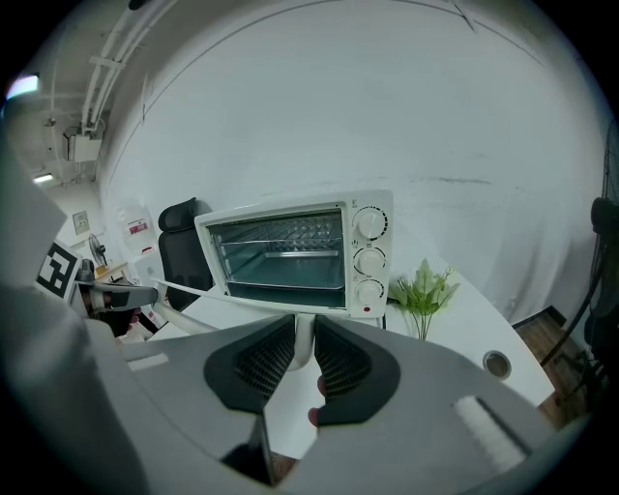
<question>How far is the small plant at column 426, row 291 from where the picture was taken (inches)? A rough figure will do.</question>
<answer>~9 in</answer>
<question>So how far away from us is pixel column 418, row 275 in this picture (inches)? A rough figure will do.</question>
<answer>~10 in</answer>
<question>Let me know the depth of pixel column 383, row 180. Measure in inches. A rough figure will do.</question>
<answer>~19 in</answer>
<question>Camera-to-pixel column 240, row 190 range (inches)? A rough figure will do.</question>
<answer>~24 in</answer>
